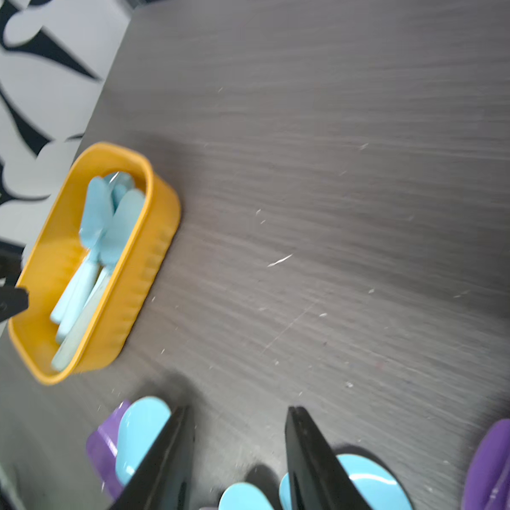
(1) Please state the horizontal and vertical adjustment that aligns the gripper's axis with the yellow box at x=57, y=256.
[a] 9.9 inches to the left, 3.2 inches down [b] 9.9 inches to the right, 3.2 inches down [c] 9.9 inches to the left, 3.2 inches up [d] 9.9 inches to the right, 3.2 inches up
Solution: [a] 9.9 inches to the left, 3.2 inches down
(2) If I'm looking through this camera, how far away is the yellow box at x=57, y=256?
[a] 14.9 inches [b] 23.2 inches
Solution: [a] 14.9 inches
